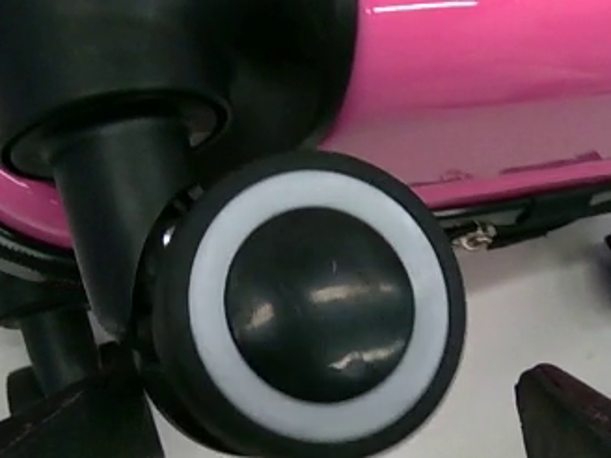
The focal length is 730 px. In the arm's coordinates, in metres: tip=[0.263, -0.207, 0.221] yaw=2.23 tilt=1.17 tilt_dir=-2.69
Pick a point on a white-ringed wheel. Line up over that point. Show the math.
White-ringed wheel: pixel (317, 306)
Spot straight below the gripper: (331, 361)
Error right in the image ~ -0.018 m
Error up in the image ~ 0.003 m
Image right, in the arm's axes = (cos(yaw), sin(yaw)) = (cos(2.23), sin(2.23)) = (-0.612, 0.790)
Image up, in the arm's axes = (-sin(yaw), cos(yaw)) = (-0.790, -0.612)
Move = error right * image right + error up * image up = -0.018 * (-0.612, 0.790) + 0.003 * (-0.790, -0.612) = (0.009, -0.016) m
Goal = tip + move = (0.263, -0.207) + (0.009, -0.016) = (0.272, -0.223) m
Length of the move = sqrt(0.009**2 + (-0.016)**2) = 0.018 m
Lined up before moving (within 0.02 m)? 0.018 < 0.02, so yes
